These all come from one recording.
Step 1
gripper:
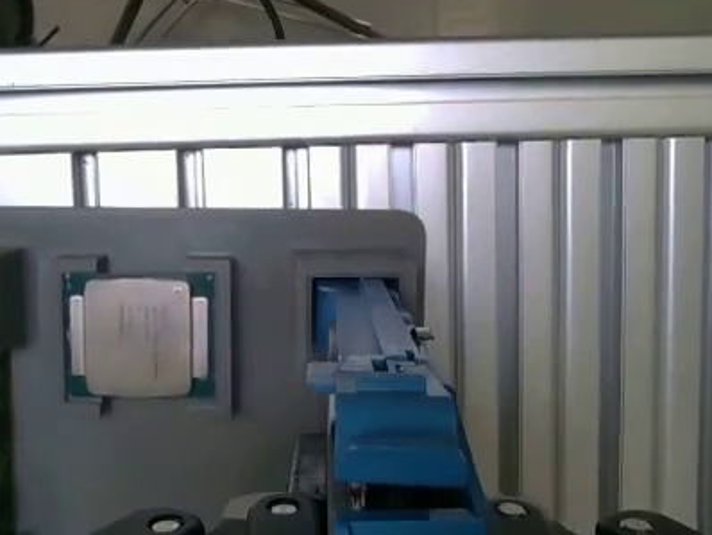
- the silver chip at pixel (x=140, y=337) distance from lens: 0.24 m.
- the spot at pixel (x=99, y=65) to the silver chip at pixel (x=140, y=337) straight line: 0.10 m.
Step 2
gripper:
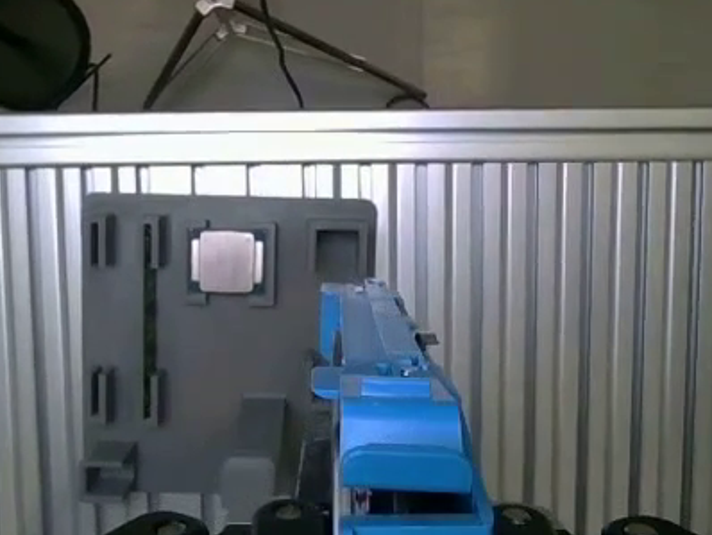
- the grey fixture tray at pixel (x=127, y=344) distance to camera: 0.49 m.
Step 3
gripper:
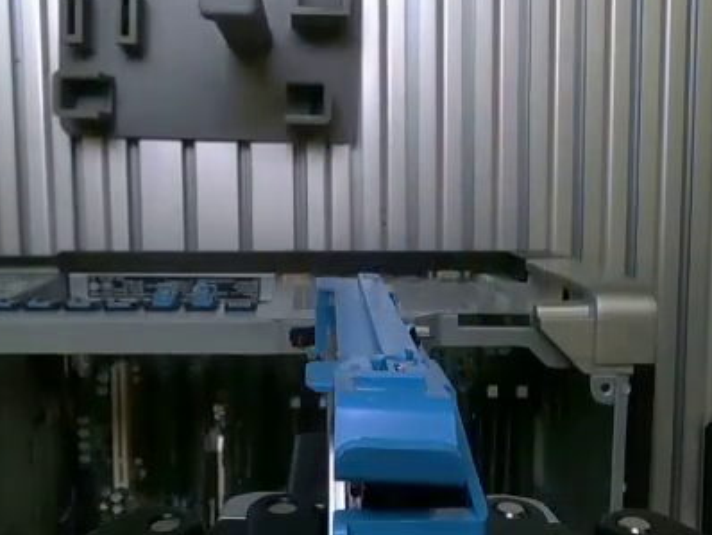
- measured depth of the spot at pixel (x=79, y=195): 0.48 m.
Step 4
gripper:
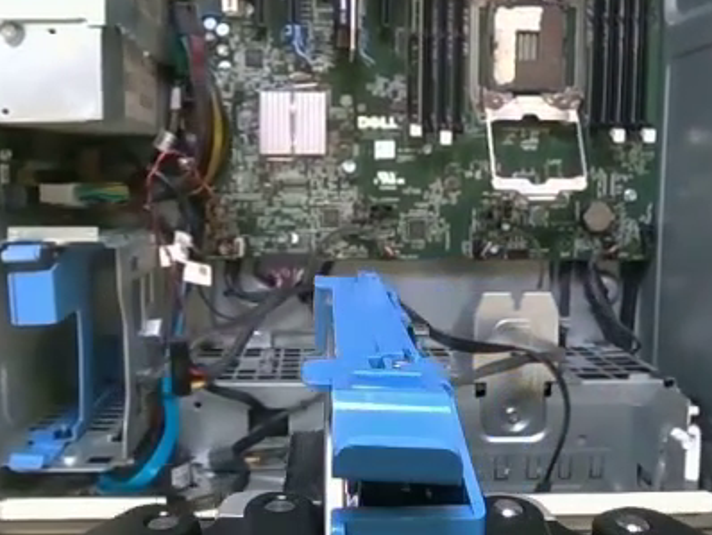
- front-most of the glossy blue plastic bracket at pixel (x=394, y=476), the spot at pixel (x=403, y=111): The glossy blue plastic bracket at pixel (x=394, y=476).
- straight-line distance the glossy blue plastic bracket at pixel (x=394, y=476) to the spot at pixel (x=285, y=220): 0.38 m.
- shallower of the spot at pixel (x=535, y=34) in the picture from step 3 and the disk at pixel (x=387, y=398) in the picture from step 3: The disk at pixel (x=387, y=398) in the picture from step 3.
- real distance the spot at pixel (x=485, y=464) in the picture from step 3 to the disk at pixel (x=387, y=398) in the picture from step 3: 0.42 m.
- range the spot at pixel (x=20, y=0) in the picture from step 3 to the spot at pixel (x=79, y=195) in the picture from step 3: 0.14 m.
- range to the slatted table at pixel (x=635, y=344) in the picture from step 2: 0.53 m.
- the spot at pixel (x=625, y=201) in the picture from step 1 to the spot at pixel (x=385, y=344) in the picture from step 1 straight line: 0.17 m.
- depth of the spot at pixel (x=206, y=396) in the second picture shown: 0.50 m.
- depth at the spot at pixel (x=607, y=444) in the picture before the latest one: 0.37 m.
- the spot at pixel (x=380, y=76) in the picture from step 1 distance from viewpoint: 0.26 m.
